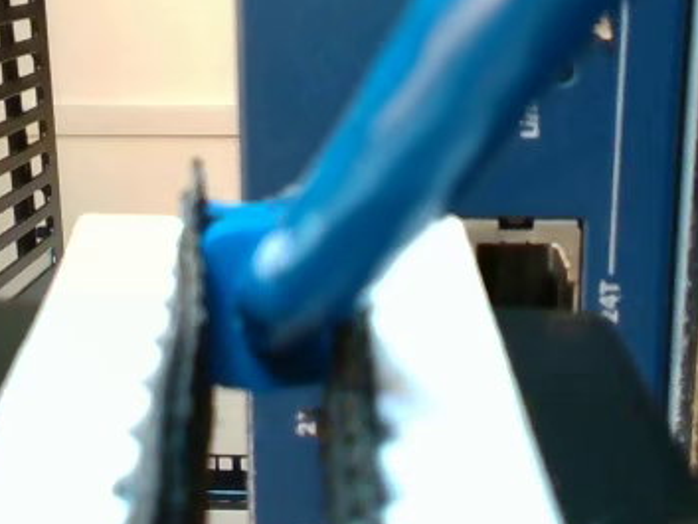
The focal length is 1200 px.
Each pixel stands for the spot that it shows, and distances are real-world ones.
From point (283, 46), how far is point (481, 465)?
0.060 metres

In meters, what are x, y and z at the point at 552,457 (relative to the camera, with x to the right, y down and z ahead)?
(0.013, 0.012, 0.076)

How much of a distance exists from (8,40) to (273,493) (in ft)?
1.334

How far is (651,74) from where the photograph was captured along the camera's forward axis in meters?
0.119

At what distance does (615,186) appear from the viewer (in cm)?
12.2

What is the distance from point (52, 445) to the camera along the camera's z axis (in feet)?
0.247

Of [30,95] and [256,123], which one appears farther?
[30,95]

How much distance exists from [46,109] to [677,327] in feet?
1.531

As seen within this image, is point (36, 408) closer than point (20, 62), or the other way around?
point (36, 408)

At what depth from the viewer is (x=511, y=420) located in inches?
3.15

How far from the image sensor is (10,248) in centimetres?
50.4

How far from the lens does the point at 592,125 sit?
12.1 cm

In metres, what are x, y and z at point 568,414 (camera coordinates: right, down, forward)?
(0.015, 0.010, 0.081)

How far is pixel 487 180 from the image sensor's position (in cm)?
12.4

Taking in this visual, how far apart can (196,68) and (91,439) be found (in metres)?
3.023

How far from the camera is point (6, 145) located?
49.6cm

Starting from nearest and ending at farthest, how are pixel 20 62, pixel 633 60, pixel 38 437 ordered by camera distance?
pixel 38 437 → pixel 633 60 → pixel 20 62

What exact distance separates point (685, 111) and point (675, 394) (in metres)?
0.028

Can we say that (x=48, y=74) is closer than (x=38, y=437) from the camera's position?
No

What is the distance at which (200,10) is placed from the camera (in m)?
3.082

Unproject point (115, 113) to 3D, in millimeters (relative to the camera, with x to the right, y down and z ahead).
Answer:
(-577, -367, 2961)

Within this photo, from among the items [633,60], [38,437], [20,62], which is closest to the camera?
[38,437]
